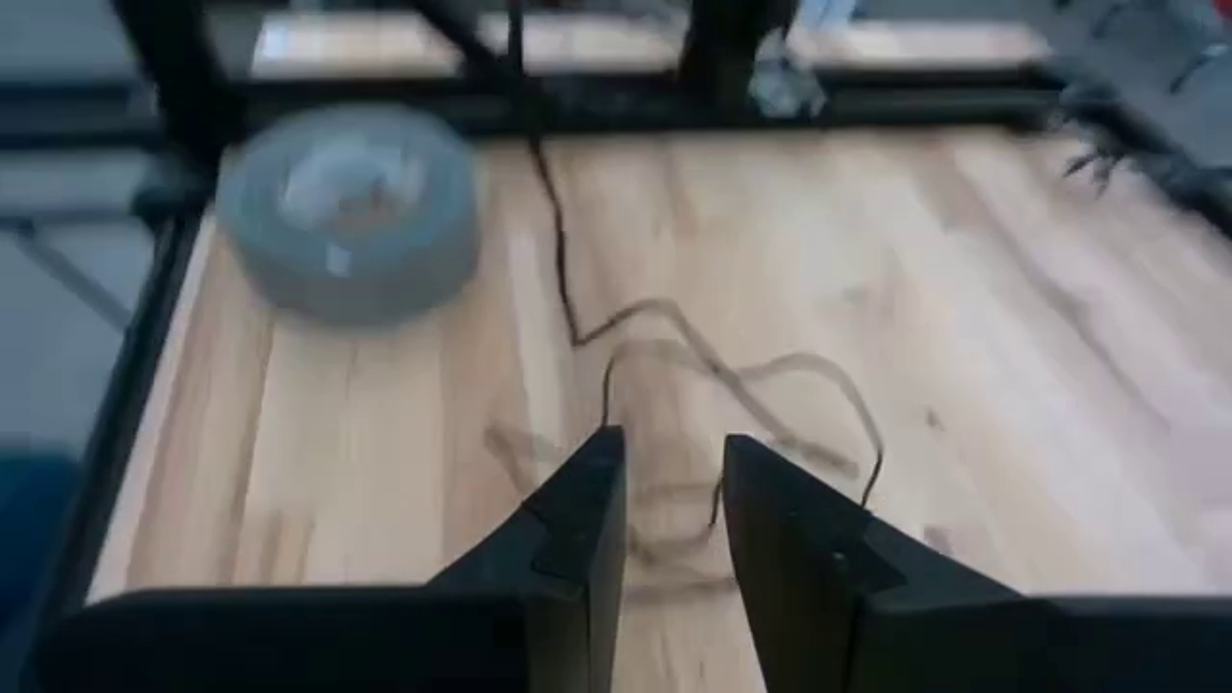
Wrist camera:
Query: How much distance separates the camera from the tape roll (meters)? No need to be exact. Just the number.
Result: 0.39
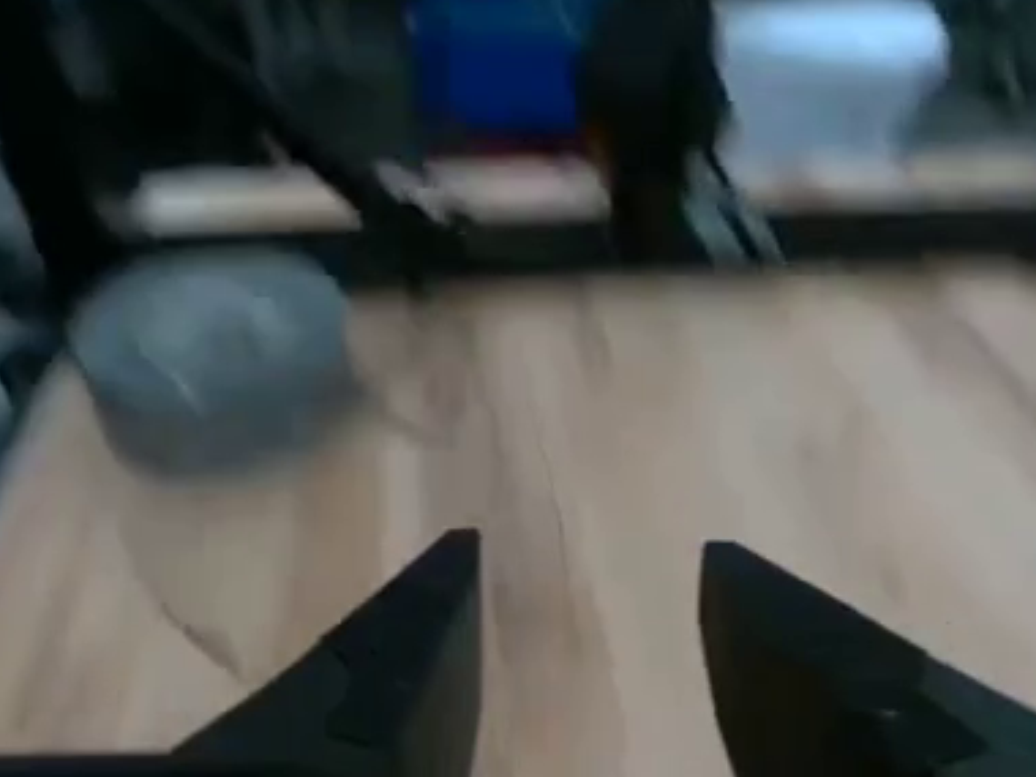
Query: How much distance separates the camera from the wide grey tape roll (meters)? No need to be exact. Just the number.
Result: 0.47
